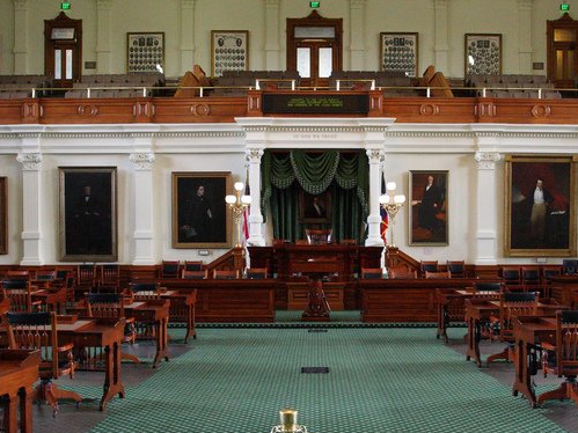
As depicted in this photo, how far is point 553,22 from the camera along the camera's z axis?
22544mm

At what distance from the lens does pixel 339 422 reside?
20.9 ft

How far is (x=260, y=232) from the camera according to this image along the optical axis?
1689 cm

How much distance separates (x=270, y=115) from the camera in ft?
55.9

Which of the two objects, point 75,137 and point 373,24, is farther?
point 373,24

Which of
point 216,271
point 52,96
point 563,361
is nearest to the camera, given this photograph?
point 563,361

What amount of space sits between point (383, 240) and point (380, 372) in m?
8.30

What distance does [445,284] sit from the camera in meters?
13.2

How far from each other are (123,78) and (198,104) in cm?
387

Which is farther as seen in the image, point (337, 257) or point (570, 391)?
point (337, 257)

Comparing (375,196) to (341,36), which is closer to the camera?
(375,196)

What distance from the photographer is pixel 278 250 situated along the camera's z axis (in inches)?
646

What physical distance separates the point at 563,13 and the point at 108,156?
51.4ft

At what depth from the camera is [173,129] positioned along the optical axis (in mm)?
18120

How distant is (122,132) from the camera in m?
18.2

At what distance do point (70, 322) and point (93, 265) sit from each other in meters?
10.7

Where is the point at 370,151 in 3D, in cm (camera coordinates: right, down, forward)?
(206, -165, 1692)

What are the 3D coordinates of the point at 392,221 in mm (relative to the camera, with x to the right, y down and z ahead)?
(2552, 130, 16453)

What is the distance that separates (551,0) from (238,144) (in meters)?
12.5

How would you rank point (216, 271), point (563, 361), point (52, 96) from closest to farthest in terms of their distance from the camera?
point (563, 361), point (216, 271), point (52, 96)

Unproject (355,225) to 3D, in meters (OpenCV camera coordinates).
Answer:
(1.83, 0.24, 18.41)

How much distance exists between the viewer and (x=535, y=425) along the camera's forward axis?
244 inches

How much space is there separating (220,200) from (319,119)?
3575mm
